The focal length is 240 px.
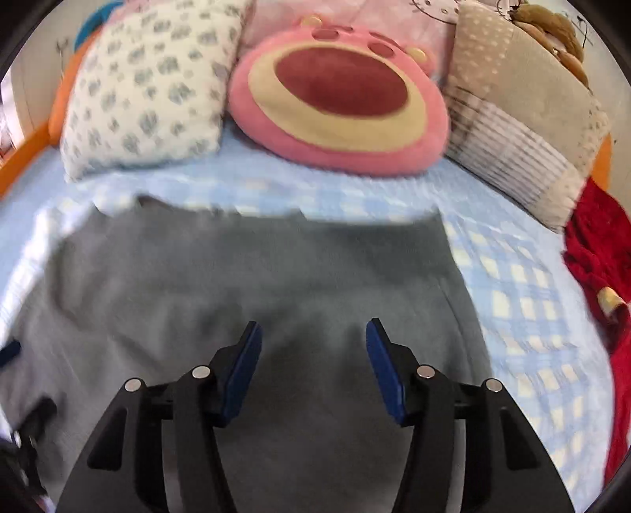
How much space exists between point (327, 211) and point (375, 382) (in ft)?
0.588

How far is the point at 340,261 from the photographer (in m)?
0.179

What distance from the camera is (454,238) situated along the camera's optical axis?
257 mm

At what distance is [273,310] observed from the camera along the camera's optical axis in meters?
0.162

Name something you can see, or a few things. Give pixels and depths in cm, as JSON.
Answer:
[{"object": "grey garment", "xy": [276, 276], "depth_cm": 17.8}]

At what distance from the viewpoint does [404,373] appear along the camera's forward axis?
7.5 centimetres

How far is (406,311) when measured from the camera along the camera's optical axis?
160mm

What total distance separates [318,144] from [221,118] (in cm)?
17.9

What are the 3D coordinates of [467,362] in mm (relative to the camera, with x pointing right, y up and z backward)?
(102, -67, -131)

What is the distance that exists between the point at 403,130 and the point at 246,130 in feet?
0.733

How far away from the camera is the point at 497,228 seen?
11.50 inches

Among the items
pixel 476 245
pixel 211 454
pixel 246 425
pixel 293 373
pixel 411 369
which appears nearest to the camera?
pixel 211 454

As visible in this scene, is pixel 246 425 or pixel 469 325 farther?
pixel 469 325

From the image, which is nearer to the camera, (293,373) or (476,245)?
(293,373)

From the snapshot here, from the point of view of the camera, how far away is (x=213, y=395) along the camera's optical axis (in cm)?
6.4

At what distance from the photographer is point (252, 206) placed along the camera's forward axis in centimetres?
24.7

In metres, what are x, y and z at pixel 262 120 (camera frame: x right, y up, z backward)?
(-0.073, 0.192, -0.280)

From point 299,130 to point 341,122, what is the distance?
2.10 inches
